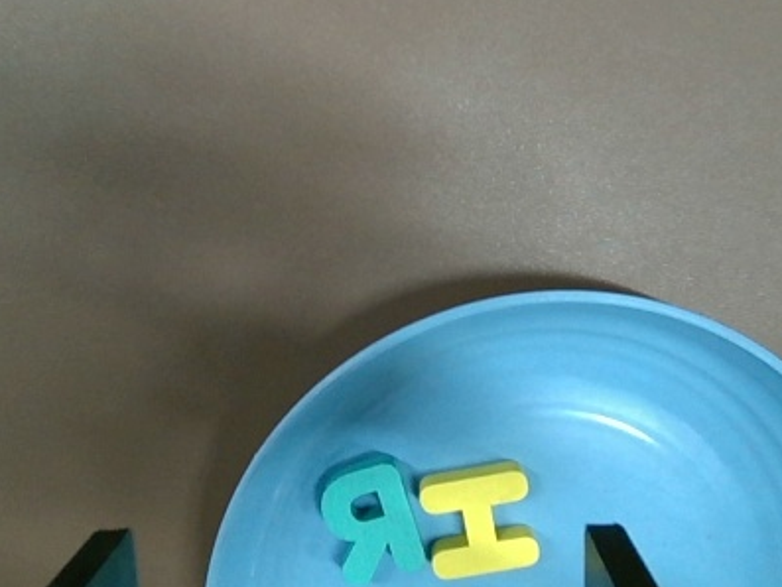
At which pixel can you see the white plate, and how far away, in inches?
Not in this picture
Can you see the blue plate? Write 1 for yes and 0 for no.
1
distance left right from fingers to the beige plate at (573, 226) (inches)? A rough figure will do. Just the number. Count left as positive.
No beige plate in this image
